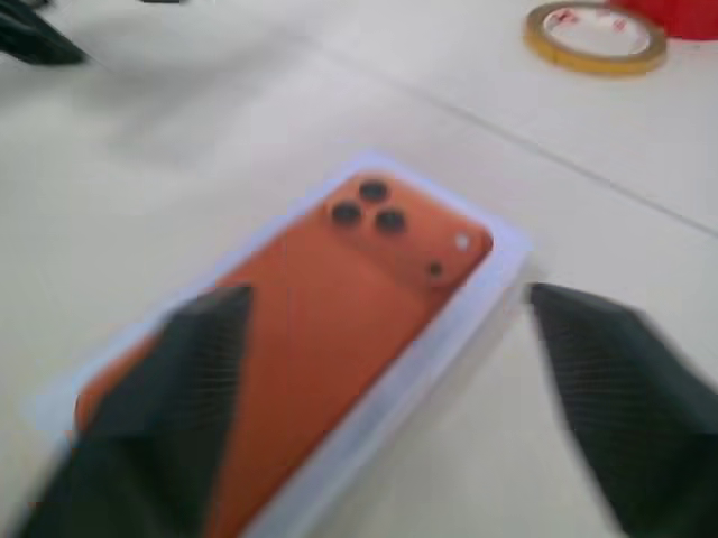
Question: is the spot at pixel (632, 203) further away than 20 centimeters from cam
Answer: yes

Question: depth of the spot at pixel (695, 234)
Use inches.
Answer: approx. 9.7 inches

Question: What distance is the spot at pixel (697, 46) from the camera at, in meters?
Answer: approx. 0.378 meters

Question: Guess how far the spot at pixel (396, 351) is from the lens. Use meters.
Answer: approx. 0.169 meters

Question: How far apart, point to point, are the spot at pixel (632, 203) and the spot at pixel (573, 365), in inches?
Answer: approx. 8.9 inches

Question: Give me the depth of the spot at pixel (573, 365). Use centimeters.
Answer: approx. 8.3 centimeters

